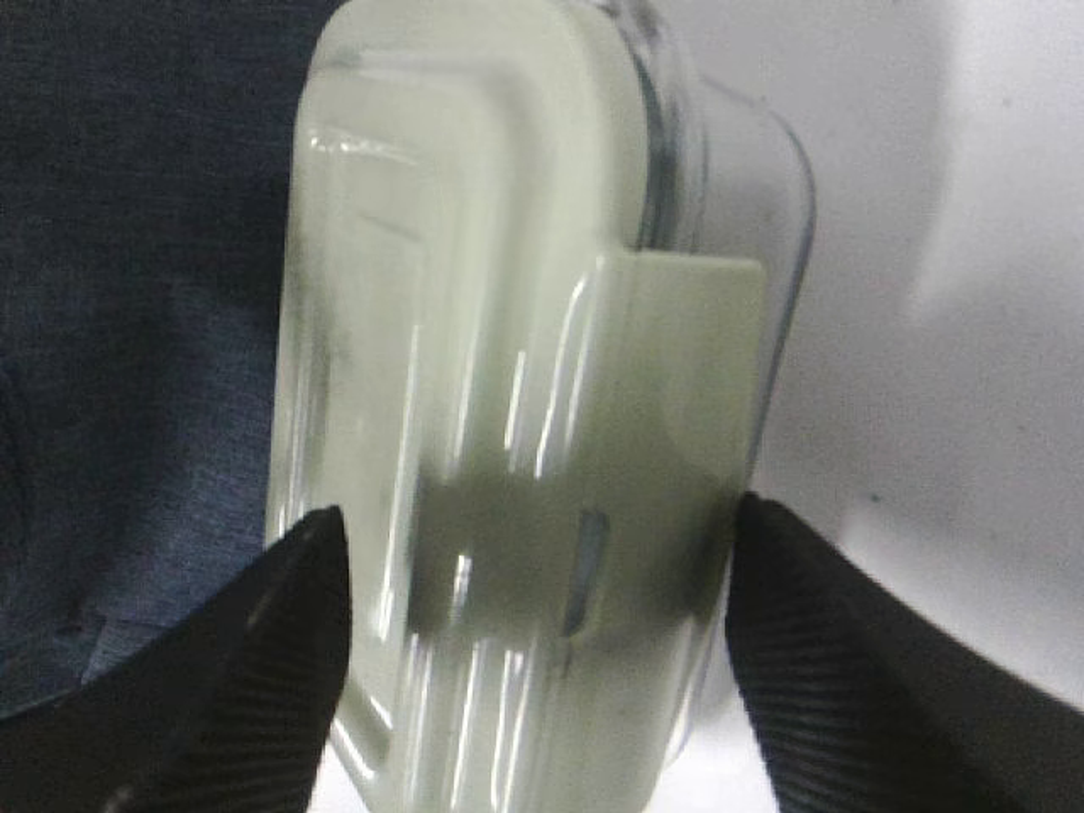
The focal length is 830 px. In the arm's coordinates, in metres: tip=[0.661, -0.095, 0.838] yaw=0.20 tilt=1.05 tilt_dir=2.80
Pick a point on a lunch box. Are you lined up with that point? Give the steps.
Lunch box: at (507, 424)
Going straight down, the gripper lands at: (537, 550)
Offset right in the picture: about 0.010 m (measured parallel to the ground, though from here the point appears left of the landing spot)
Offset up in the picture: about 0.018 m
Picture right, in the arm's axes = (cos(yaw), sin(yaw)) = (cos(0.20), sin(0.20)) = (0.980, 0.199)
Picture up, in the arm's axes = (-sin(yaw), cos(yaw)) = (-0.199, 0.980)
Move = offset right * picture right + offset up * picture up = 0.010 * (0.980, 0.199) + 0.018 * (-0.199, 0.980) = (0.006, 0.020) m
New position = tip + move = (0.661, -0.095) + (0.006, 0.020) = (0.667, -0.075) m
Distance to move = sqrt(0.006^2 + 0.020^2) = 0.021 m
Lined up (within 0.02 m)? 0.021 >= 0.02, so no
